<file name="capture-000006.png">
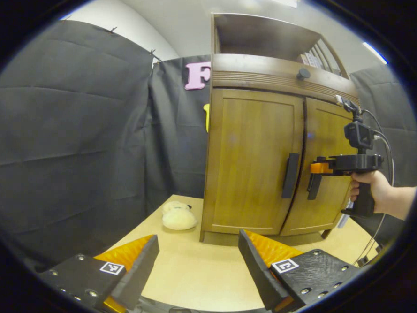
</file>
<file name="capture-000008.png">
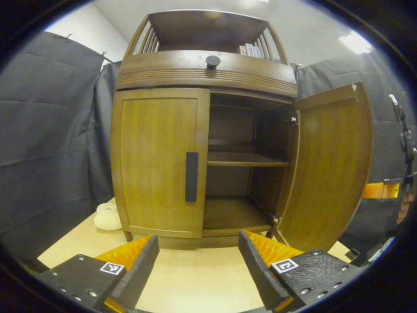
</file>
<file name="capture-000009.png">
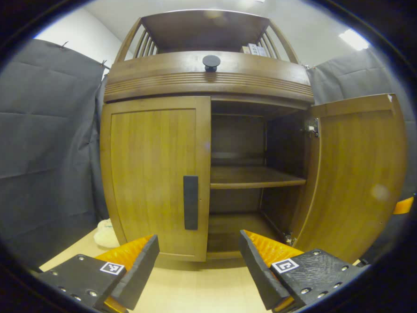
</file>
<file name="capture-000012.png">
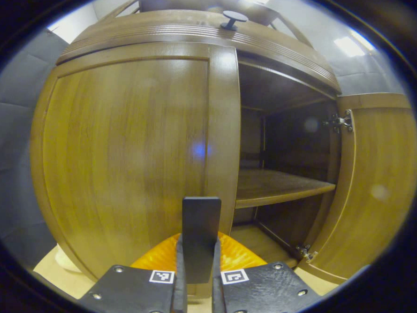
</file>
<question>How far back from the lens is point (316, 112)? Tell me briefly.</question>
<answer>Roughly 304 millimetres from the viewpoint.</answer>
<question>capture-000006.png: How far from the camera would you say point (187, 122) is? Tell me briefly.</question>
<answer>Roughly 1236 millimetres.</answer>
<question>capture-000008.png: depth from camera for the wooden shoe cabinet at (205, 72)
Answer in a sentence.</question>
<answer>It's 368 millimetres away.</answer>
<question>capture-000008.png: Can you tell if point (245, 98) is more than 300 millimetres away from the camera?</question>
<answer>yep</answer>
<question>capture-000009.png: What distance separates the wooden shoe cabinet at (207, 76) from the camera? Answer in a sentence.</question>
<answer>I'd estimate 312 millimetres.</answer>
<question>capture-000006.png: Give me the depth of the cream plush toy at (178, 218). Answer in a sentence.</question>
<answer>The depth is 586 millimetres.</answer>
